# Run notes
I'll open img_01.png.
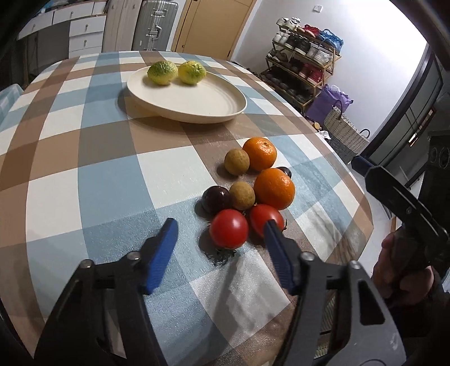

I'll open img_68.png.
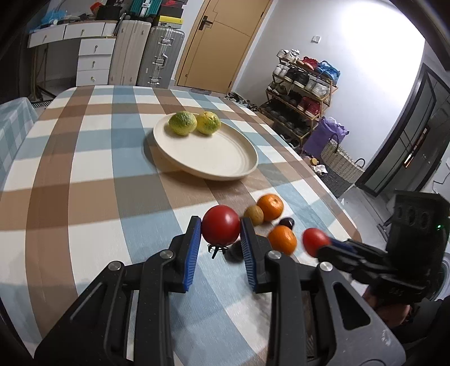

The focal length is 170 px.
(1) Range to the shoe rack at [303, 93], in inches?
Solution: 58.2 in
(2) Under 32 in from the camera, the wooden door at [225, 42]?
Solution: No
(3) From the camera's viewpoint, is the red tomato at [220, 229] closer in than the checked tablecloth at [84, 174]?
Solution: Yes
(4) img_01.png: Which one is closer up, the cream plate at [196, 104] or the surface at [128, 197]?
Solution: The surface at [128, 197]
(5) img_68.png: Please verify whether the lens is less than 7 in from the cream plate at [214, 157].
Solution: No
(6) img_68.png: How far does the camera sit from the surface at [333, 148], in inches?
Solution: 38.6 in
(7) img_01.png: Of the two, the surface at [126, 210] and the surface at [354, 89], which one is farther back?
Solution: The surface at [354, 89]
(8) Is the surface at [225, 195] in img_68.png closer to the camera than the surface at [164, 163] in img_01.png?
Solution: No
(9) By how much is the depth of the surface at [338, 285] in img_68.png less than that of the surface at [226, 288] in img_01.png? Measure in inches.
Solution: 2.3 in
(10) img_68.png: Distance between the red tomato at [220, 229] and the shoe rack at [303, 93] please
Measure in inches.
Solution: 72.2 in
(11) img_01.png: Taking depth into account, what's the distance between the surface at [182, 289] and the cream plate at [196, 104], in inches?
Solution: 9.8 in
